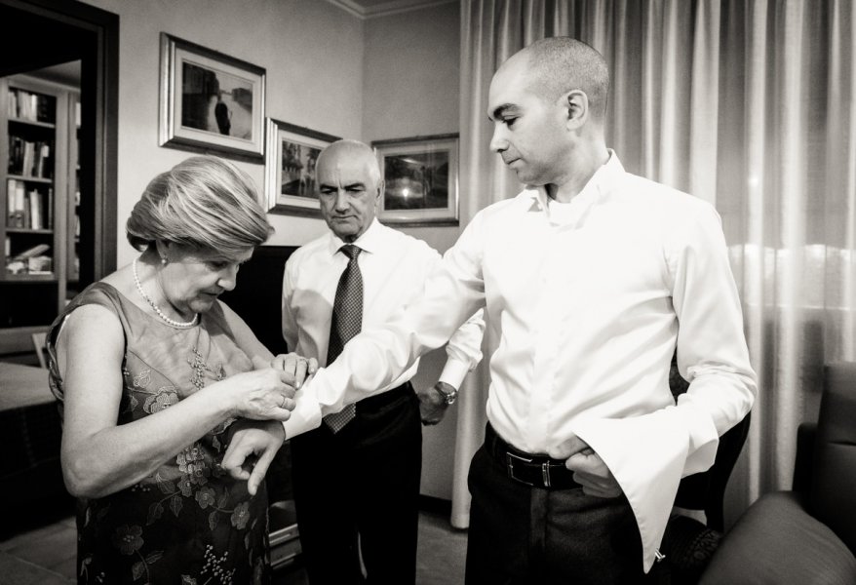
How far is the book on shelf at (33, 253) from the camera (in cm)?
562.5
